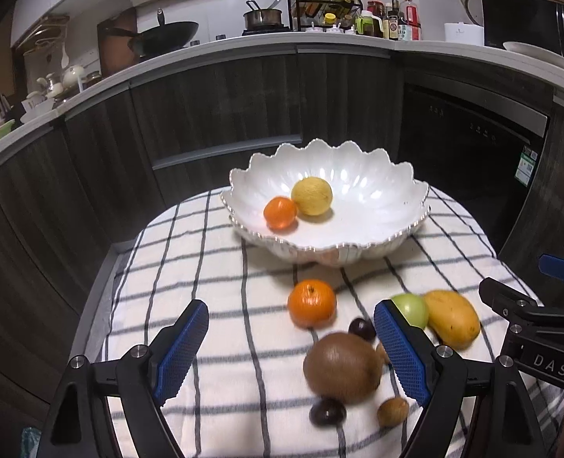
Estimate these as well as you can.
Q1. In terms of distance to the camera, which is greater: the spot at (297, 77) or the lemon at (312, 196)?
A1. The spot at (297, 77).

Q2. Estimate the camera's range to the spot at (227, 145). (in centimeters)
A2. 84.3 centimeters.

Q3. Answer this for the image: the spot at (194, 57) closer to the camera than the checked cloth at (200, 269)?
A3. No.

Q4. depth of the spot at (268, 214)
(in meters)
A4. 0.328 meters.

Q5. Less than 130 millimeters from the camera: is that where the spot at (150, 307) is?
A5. No.

